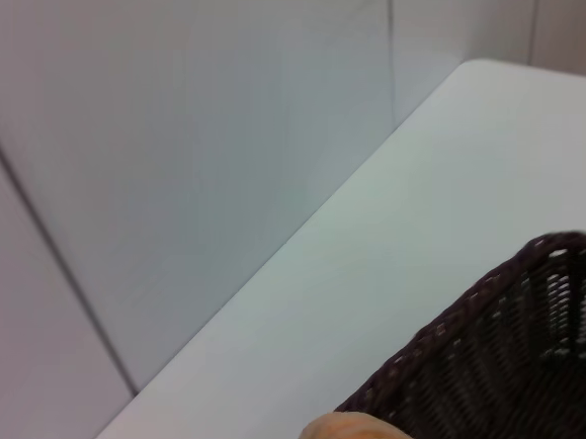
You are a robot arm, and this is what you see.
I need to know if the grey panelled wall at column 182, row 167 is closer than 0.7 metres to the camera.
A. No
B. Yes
B
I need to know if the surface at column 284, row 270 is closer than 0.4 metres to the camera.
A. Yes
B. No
B
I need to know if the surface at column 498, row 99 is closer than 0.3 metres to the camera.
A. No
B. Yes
A
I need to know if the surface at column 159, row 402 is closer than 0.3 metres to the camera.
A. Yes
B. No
B
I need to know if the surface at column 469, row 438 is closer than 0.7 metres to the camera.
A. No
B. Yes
B
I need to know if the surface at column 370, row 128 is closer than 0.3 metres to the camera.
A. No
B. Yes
A
